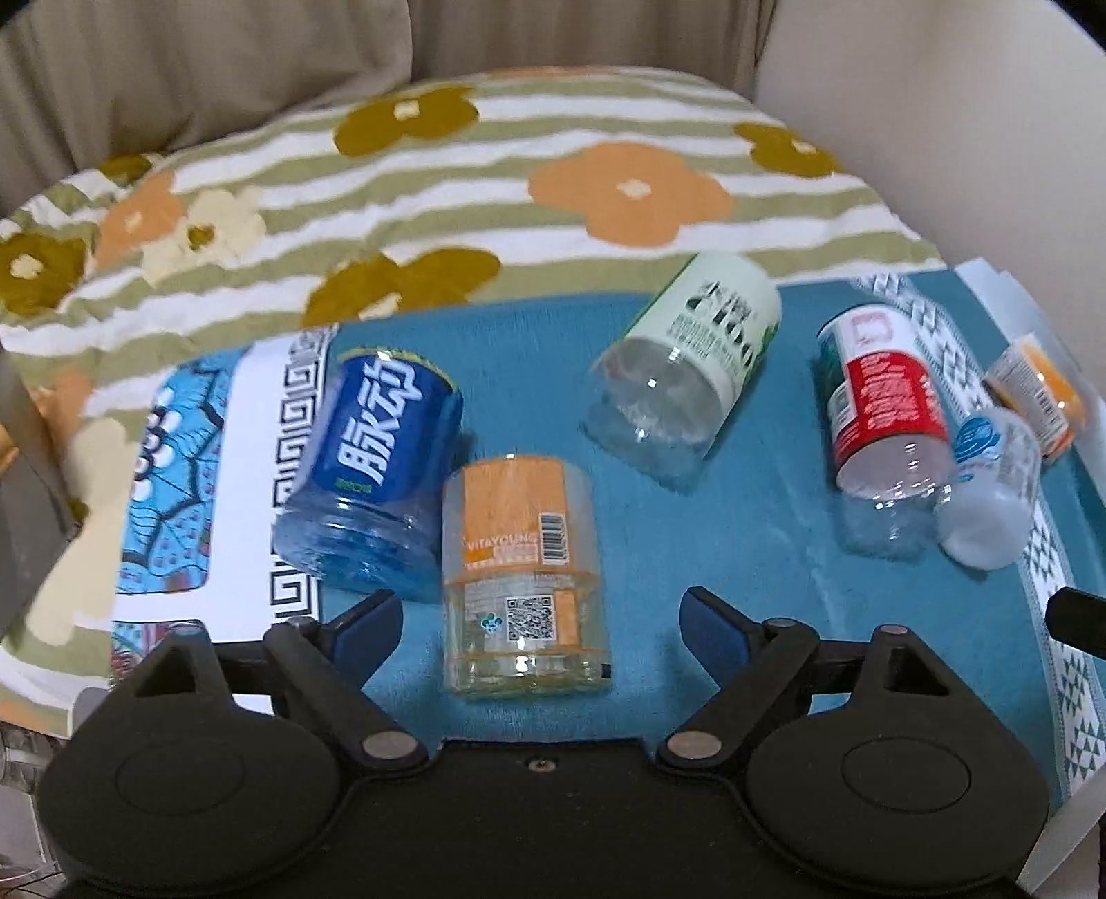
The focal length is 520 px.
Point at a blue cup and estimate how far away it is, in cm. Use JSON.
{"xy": [373, 471], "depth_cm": 17.5}
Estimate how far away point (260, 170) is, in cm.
69.5
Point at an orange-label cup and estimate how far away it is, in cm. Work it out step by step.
Position in the image: (522, 574)
Edges: (442, 581), (599, 569)
Size in the image = sqrt((599 - 442)^2 + (581 - 569)^2) = 157 px
Physical size: about 5.3 cm
Depth = focal length * physical size / size in the image = 520 * 5.3 / 157 = 17.6 cm
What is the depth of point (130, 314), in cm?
54.8
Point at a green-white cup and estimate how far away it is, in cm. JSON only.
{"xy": [683, 360], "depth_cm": 19.8}
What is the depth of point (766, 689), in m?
0.073
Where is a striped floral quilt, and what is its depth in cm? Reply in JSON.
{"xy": [429, 193], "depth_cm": 63.7}
